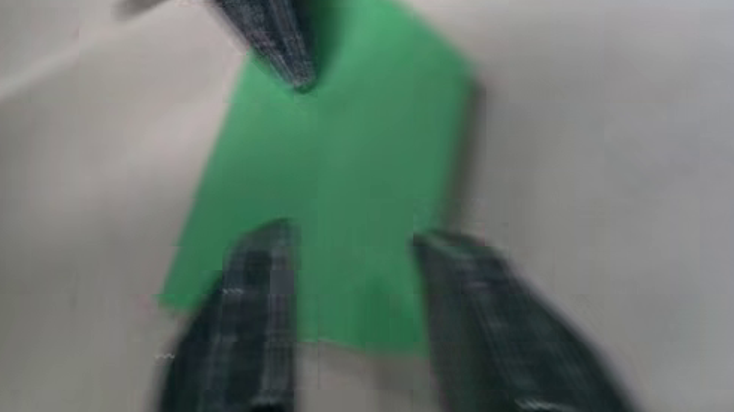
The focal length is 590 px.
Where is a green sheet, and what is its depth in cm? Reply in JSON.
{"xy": [352, 158], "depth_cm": 14.4}
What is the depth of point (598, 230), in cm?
12.5
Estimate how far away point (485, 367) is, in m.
0.07
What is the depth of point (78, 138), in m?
0.18
